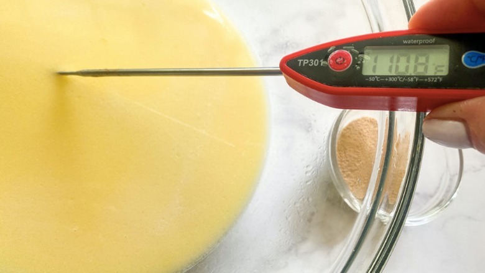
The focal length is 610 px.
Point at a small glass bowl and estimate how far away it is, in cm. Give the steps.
Pixel: (428, 179)
Opposite edges: (329, 139), (456, 194)
Size in the image = √((456 - 329)² + (194 - 139)²) = 138 px
Actual size ≈ 6.0 cm
Distance = focal length × actual size / size in the image = 610 × 6.0 / 138 = 26.5 cm
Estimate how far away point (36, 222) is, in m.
0.24
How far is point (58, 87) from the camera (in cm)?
24.4
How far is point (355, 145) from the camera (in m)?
0.26
